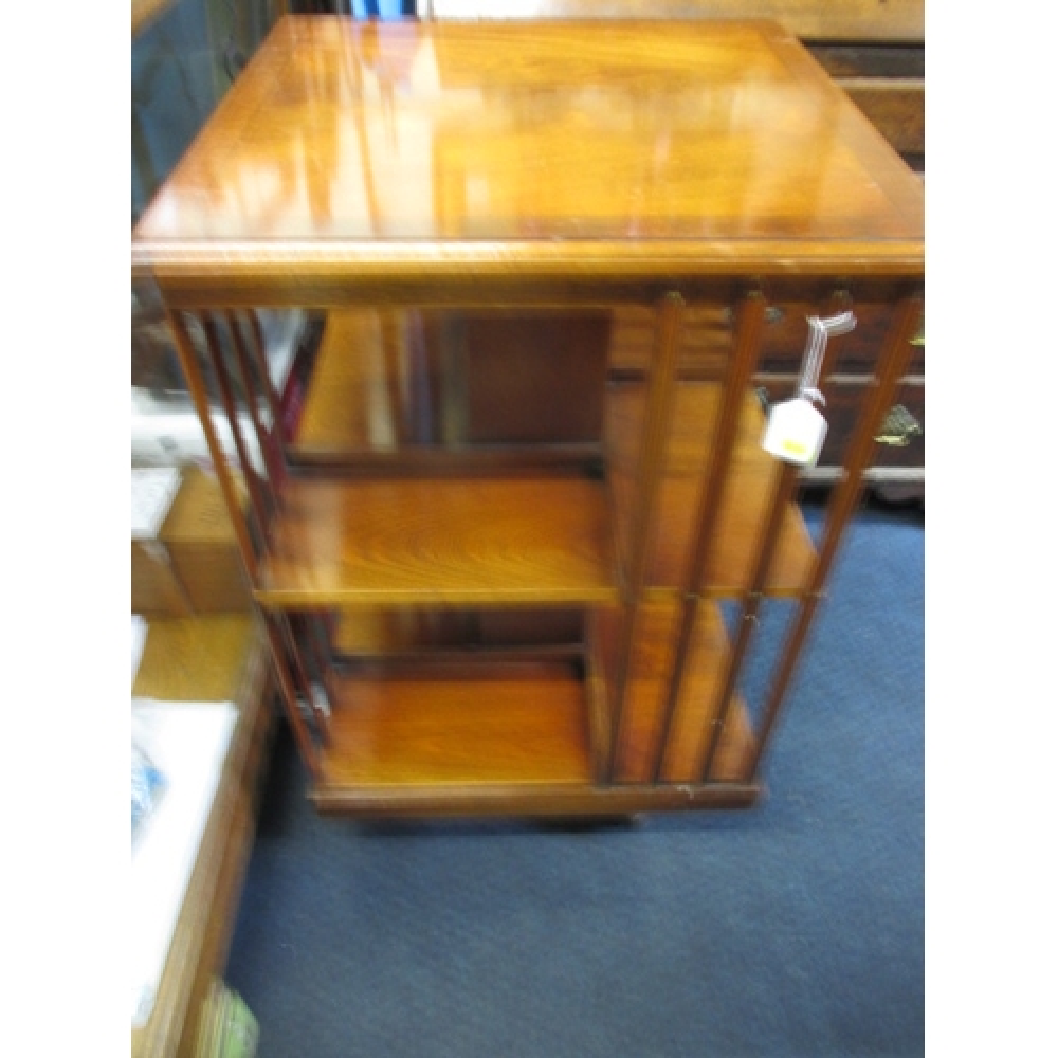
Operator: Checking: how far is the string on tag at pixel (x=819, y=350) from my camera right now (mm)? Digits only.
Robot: 769
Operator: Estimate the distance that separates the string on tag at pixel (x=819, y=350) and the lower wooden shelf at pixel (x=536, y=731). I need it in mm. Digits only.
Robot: 521
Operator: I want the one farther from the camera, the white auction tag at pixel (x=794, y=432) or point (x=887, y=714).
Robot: point (x=887, y=714)
